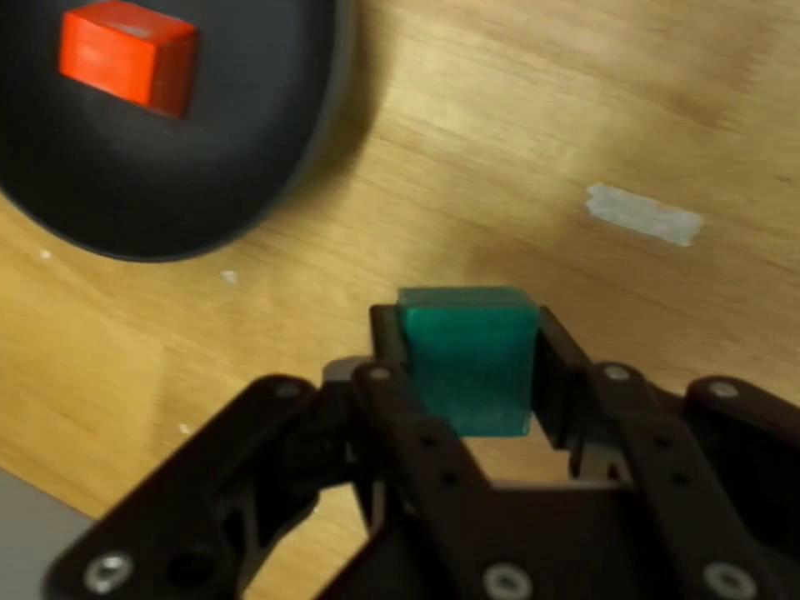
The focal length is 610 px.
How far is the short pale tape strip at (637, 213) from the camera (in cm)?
21.4
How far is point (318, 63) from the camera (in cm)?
24.2
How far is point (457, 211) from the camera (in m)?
0.25
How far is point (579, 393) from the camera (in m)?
0.13
